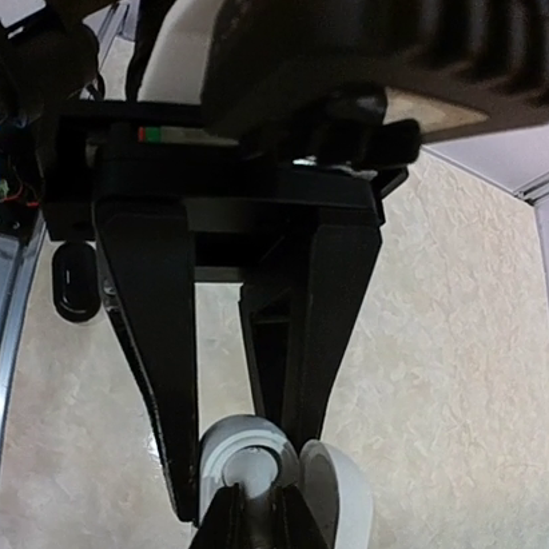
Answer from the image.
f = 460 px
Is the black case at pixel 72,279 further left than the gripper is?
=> yes
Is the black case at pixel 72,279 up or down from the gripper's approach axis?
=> down
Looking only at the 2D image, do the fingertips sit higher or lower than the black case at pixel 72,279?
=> lower
